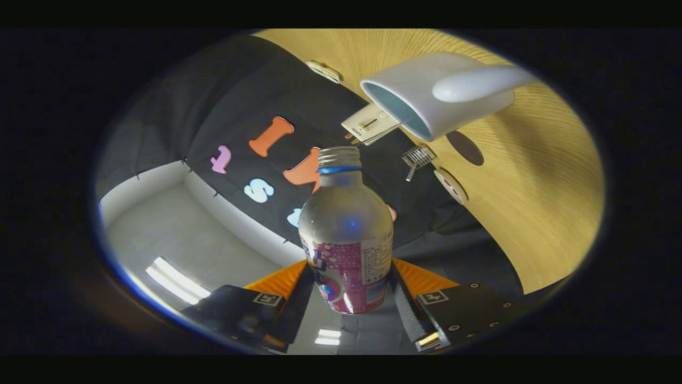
### How much distance separates the camera from point (309,209)? No need to be exact. Use a full sentence.
Point (309,209) sits 0.10 metres from the camera.

### How far away does point (302,153) sit from the point where this was shot? No need to be exact. Use a full sentence.
The distance between the lens and point (302,153) is 0.91 metres.

### Measure how much further back point (268,215) is relative to point (348,306). No need to be exact. Use a full sentence.
Relative to the camera, point (268,215) is deeper than point (348,306) by 1.10 metres.

### Can you estimate how far point (382,236) is from point (348,306)? No need to be exact. Use a full sentence.
Going straight from point (348,306) to point (382,236) covers 0.07 metres.

